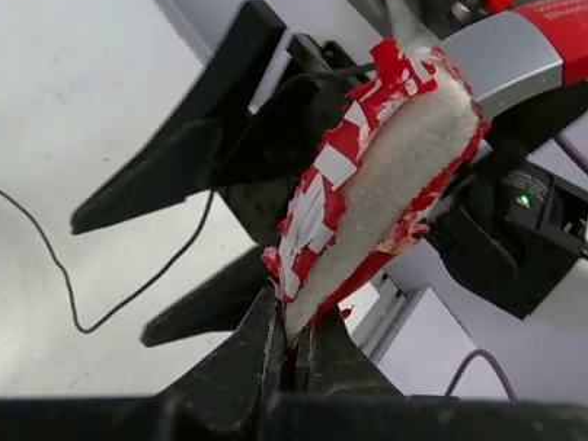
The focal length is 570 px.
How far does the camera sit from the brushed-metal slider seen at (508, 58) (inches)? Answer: 3.6 inches.
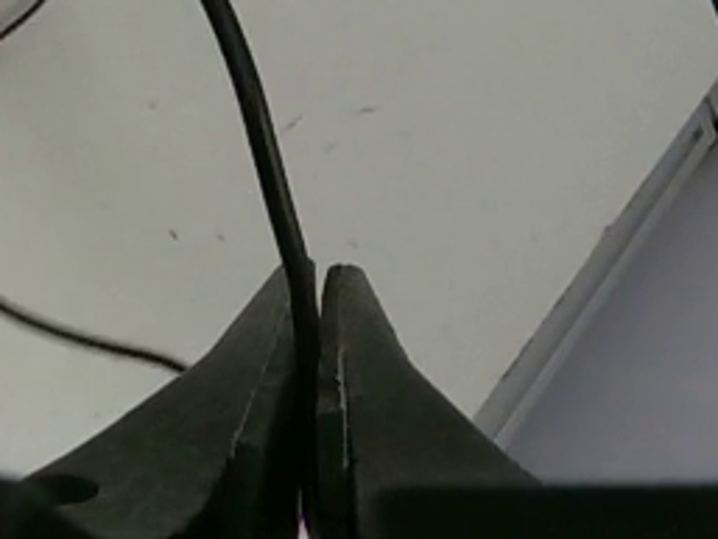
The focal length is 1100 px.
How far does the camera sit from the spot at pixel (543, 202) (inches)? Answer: 22.6 inches.
